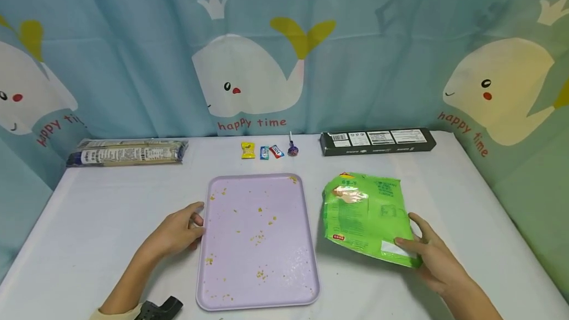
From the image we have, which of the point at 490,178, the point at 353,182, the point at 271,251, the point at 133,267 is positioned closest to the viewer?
the point at 133,267

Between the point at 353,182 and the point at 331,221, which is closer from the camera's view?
the point at 331,221

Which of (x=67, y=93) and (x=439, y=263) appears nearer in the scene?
(x=439, y=263)

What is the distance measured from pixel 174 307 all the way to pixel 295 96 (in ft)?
1.72

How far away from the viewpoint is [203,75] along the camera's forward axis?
53.4 cm

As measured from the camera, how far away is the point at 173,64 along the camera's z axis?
51.4 centimetres

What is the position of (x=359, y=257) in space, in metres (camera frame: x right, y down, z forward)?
(0.146, 0.211, 0.502)

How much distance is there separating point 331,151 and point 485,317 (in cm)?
43.0

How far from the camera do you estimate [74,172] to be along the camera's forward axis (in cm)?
59.3

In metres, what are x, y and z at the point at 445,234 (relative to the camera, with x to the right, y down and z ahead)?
(0.319, 0.166, 0.525)

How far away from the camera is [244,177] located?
0.62m

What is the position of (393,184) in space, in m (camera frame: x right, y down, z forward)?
(0.244, 0.061, 0.595)

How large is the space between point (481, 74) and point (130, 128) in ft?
2.85

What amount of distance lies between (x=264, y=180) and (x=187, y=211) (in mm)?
198

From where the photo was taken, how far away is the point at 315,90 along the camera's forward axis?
24.23 inches

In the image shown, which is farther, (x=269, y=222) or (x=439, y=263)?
(x=269, y=222)

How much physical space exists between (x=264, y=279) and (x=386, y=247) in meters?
0.23

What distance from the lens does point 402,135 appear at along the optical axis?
2.247ft

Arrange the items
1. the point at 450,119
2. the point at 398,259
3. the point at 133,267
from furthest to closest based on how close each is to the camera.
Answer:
the point at 450,119, the point at 398,259, the point at 133,267

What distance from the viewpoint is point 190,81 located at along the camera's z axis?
546mm

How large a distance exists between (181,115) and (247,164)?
0.21 meters

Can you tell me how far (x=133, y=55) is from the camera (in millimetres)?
510

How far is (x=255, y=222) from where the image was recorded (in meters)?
0.54
